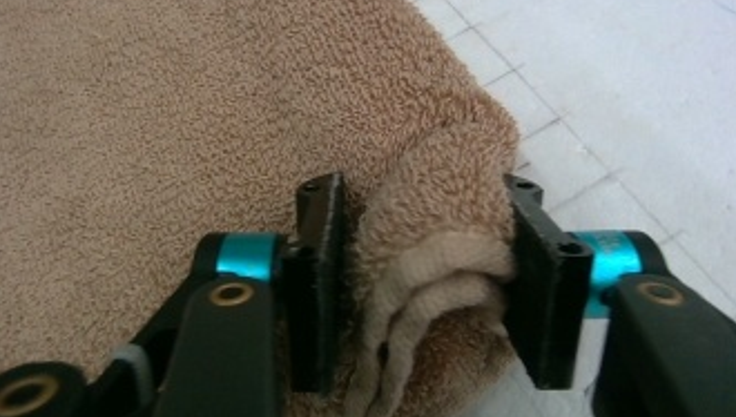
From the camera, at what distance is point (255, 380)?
53 mm

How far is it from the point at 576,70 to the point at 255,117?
0.087 m

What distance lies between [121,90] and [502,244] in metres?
0.101

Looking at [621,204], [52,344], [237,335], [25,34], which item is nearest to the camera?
[237,335]

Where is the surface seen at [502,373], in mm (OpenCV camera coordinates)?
(24, 29, 87)

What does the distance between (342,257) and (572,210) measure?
0.061m

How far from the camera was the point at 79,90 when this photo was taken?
0.125m

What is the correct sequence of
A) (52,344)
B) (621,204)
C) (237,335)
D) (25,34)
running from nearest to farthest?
(237,335) → (52,344) → (621,204) → (25,34)

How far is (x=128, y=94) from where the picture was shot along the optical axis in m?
0.120

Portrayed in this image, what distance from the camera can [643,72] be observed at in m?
0.128

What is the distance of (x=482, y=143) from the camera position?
0.093 meters

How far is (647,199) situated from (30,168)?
14.7 centimetres

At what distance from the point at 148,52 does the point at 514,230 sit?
0.104 m

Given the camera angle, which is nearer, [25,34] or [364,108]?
[364,108]

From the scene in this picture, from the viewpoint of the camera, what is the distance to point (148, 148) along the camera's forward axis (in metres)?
0.111

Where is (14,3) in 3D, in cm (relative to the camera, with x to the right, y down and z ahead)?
(-11.0, -6.4, 14.7)

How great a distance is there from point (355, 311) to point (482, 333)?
23mm

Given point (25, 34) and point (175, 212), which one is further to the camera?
point (25, 34)

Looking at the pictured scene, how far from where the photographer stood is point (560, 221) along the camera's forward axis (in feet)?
0.377

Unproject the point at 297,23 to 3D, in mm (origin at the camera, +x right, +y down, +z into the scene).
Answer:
(-17, -45, 117)

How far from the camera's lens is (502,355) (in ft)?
0.286

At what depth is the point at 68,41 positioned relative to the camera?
0.441 feet

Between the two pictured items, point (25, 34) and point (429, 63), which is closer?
point (429, 63)
